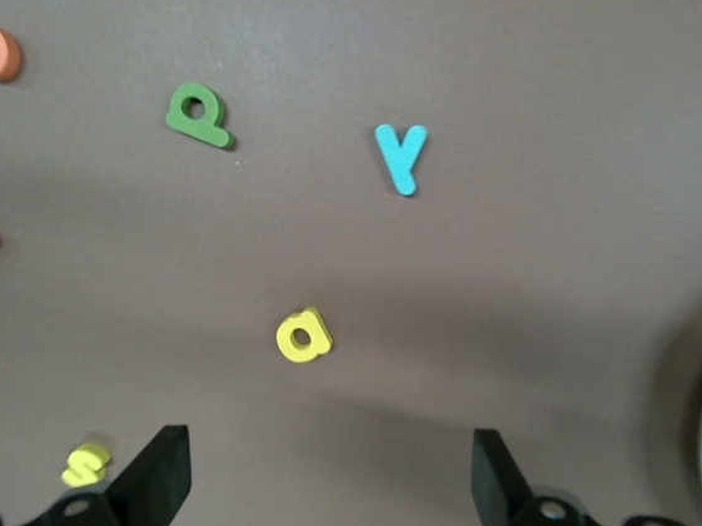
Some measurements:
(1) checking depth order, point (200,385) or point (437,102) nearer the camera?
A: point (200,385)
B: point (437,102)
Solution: B
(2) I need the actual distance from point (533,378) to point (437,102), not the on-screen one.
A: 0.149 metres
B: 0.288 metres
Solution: A
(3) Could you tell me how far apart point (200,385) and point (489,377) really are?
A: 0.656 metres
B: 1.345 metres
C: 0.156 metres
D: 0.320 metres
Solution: C
